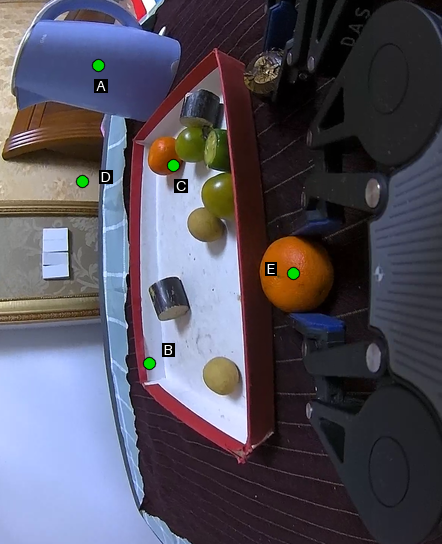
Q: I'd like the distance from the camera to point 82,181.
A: roughly 96 cm
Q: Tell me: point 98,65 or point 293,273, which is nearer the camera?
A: point 293,273
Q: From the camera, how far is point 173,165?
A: roughly 28 cm
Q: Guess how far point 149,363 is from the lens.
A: roughly 32 cm
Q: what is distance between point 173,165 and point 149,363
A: roughly 23 cm
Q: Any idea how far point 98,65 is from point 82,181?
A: roughly 80 cm
